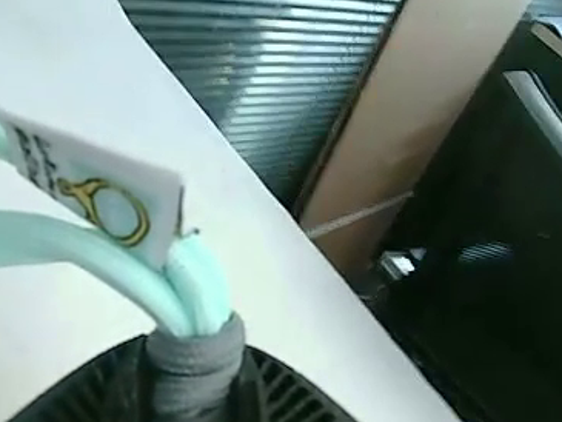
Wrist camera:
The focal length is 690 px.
**Question:** If you measured straight from the brown board located at (436, 79) to the spot at (436, 136) with a ruler, what would you get, in centimeters?
**Answer:** 21.6

**Question:** between the small tag located at (99, 193) and the brown board located at (436, 79) which is further from camera
**Answer:** brown board

**Question:** Along the viewing direction, how far away is the spot at (484, 165), in centimeters?
**Answer:** 63.2

**Question:** What depth does the camera see the spot at (66, 338) at, in centimeters?
**Answer:** 43.8

**Question:** Along the viewing direction, how far away is the spot at (528, 99), in centimeters?
**Answer:** 55.6

